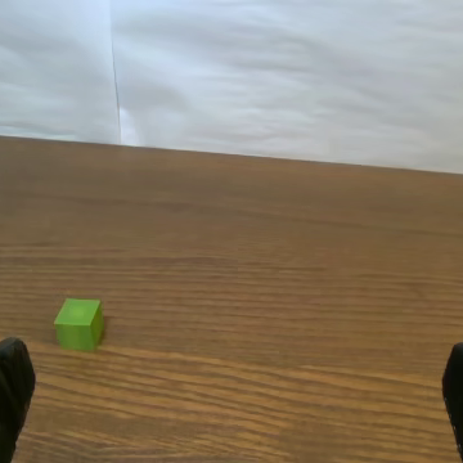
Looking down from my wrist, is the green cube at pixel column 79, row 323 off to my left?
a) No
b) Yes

b

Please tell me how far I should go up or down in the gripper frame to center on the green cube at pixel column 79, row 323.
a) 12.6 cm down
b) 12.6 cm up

a

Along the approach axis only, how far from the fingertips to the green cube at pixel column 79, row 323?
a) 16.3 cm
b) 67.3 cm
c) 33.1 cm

a

